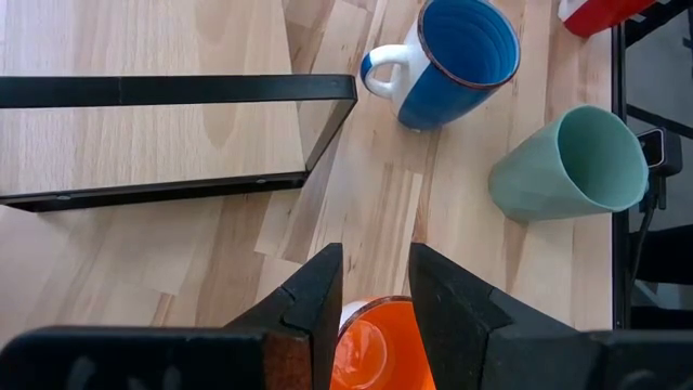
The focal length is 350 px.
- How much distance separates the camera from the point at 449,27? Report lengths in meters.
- about 0.303 meters
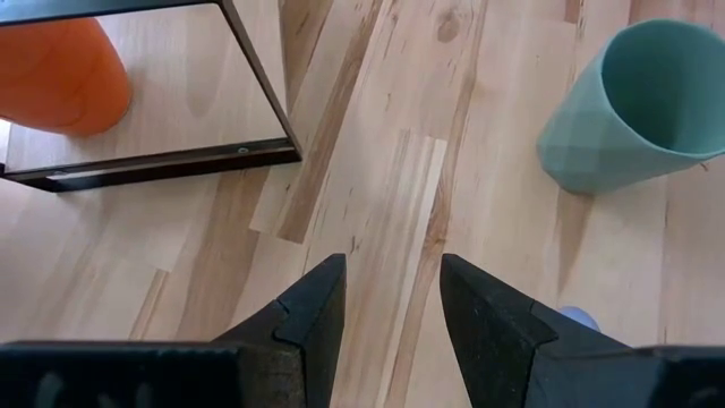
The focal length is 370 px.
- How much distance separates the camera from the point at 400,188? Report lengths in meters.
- about 0.291 meters
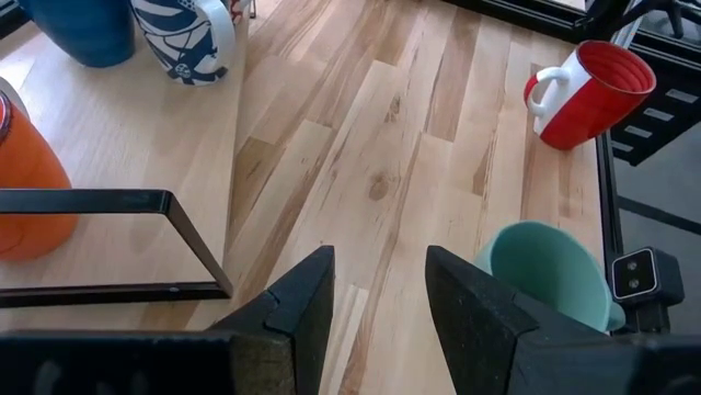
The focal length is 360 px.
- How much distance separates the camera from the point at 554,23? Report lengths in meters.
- about 0.574 meters
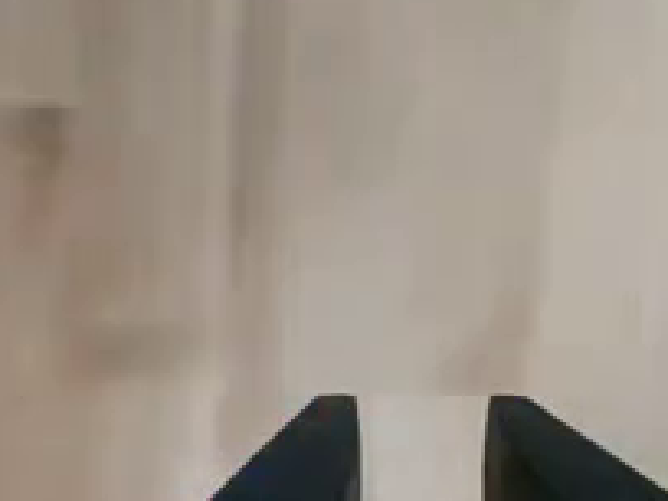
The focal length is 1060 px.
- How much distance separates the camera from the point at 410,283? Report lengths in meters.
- about 0.298 meters
